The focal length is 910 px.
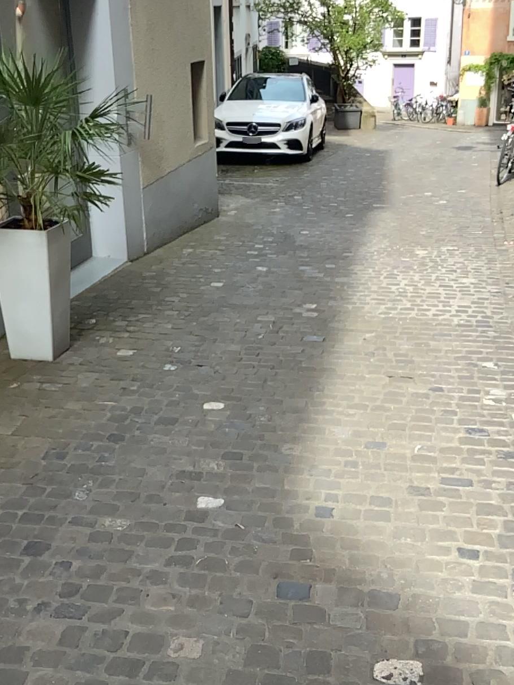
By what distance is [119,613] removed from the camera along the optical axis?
8.36 feet

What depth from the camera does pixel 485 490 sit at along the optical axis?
328 centimetres

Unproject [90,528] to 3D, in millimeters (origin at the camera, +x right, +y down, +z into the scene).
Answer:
(-553, 618, 2999)

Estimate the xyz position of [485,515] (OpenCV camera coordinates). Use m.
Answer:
(0.77, 0.58, 3.10)

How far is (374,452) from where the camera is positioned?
359cm

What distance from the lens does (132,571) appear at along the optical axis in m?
2.76

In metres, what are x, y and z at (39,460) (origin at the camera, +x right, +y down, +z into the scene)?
(-0.84, 0.46, 3.49)

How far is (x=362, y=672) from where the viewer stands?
232 cm

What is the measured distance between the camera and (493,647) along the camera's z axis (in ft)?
7.97

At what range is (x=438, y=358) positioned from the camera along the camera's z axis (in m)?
4.61

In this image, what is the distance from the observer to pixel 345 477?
338 cm

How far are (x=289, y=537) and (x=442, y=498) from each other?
1.99 feet

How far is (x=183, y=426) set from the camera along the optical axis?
3.82 metres
